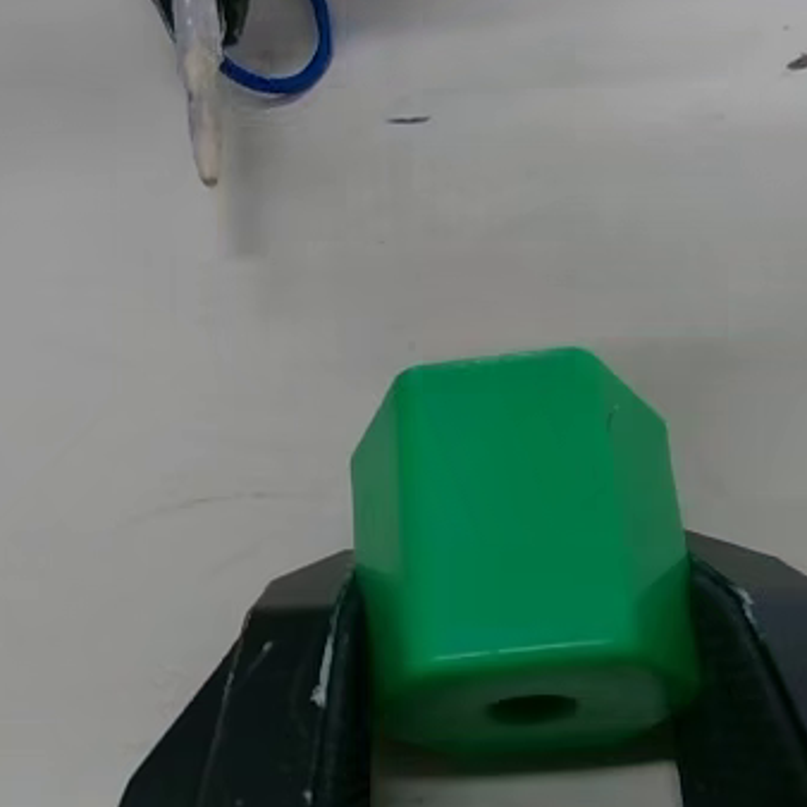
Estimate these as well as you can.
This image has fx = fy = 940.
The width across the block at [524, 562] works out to 29 mm.
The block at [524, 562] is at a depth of 76 mm.
